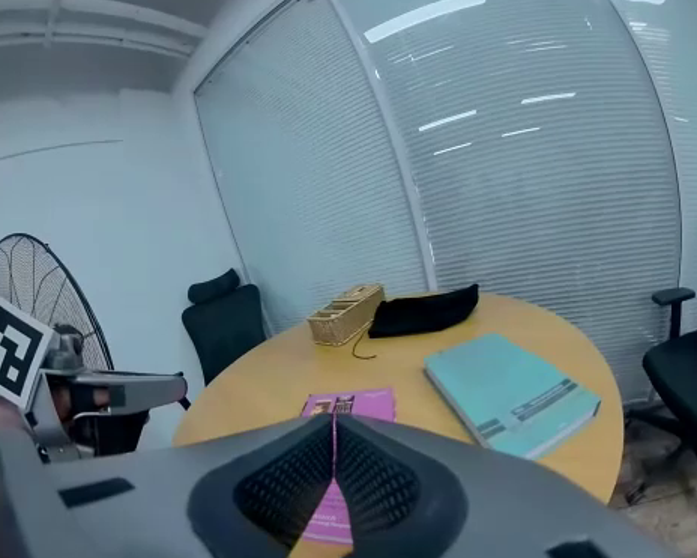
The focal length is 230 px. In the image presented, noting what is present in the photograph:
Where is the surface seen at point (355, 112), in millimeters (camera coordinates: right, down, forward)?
(31, -678, 819)

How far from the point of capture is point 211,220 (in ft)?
4.212

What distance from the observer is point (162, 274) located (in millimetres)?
1082

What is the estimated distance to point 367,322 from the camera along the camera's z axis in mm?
731

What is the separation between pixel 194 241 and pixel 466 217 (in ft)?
4.706

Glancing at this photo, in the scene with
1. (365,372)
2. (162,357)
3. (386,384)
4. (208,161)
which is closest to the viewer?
(386,384)

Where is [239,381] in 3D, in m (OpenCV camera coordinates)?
(-0.313, 0.291, 0.574)

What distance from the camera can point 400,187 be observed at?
0.845 m

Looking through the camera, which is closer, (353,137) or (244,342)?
(353,137)

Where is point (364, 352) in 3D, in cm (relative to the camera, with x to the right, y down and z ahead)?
(4.1, 18.8, 56.2)

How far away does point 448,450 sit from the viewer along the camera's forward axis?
0.063 meters

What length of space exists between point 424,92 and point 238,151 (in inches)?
38.86

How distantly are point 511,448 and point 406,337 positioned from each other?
393 mm

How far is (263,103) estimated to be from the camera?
96.7 cm

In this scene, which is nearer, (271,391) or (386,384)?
(386,384)

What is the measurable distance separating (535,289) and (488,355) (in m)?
0.593

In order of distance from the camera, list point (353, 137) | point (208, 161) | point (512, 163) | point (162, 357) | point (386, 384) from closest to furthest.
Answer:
point (386, 384), point (512, 163), point (353, 137), point (162, 357), point (208, 161)

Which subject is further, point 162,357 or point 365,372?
point 162,357

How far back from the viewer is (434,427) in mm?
285

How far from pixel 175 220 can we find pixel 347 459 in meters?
1.537

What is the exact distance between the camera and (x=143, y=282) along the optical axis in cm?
99.3

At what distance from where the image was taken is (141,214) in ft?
3.269

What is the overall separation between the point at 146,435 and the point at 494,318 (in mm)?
1705
